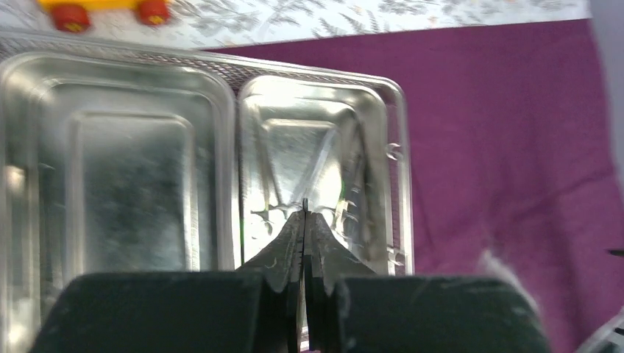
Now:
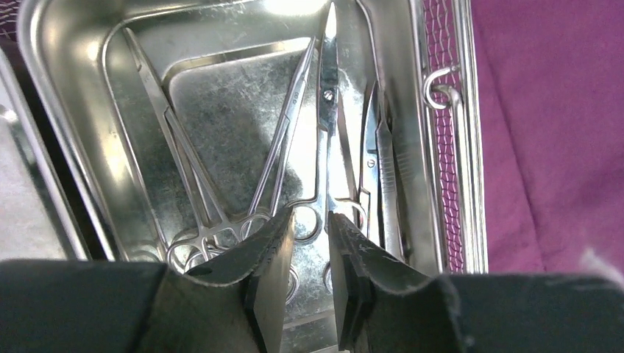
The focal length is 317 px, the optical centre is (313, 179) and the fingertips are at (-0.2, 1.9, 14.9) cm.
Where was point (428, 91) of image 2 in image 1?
[388, 152]
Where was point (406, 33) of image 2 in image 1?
[379, 127]
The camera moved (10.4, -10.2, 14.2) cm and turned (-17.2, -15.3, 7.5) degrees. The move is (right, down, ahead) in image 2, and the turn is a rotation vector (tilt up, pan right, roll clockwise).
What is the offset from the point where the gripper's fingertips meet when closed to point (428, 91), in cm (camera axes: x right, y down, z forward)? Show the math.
In image 1: (388, 152)
Lens distortion: small
Corrected for the turn = (388, 152) rotated by (17.2, 15.3, -7.5) degrees = (485, 23)
Disparity in y = 23 − 91 = -68 px
Pixels from centre = 23 − 179 = -156 px
Depth = (focal length × move down − pixels from centre × move ahead) / disparity = (317 × (-10.2) − (-156) × 14.2) / (-68) = (-3233.4 − (-2215.2)) / (-68) = -1018.2 / (-68) = 15.0 cm
Right of the camera = (x − centre x) × depth / focal length = (428 − 313) × 15.0 / 317 = 5.4 cm
Down from the camera = (y − centre y) × depth / focal length = (91 − 179) × 15.0 / 317 = -4.2 cm
From the fingertips = (right, down, depth) − fingertips = (5.4, -4.2, 15.0) − (-0.2, 1.9, 14.9) = (5.6, -6.1, 0.1) cm
Between the fingers? no
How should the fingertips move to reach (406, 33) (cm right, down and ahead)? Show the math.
In image 1: (379, 127)
Lens distortion: small
Corrected for the turn = (379, 127) rotated by (17.2, 15.3, -7.5) degrees = (473, -8)
Disparity in x = 473 − 406 = 67 px
Pixels from centre = 473 − 313 = 160 px
Depth = (focal length × move right − pixels from centre × move ahead) / disparity = (317 × 10.4 − 160 × 14.2) / 67 = (3296.8 − 2272) / 67 = 1024.8 / 67 = 15.3 cm
Right of the camera = (x − centre x) × depth / focal length = (406 − 313) × 15.3 / 317 = 4.5 cm
Down from the camera = (y − centre y) × depth / focal length = (33 − 179) × 15.3 / 317 = -7.0 cm
From the fingertips = (right, down, depth) − fingertips = (4.5, -7.0, 15.3) − (-0.2, 1.9, 14.9) = (4.7, -8.9, 0.4) cm
Between the fingers? no
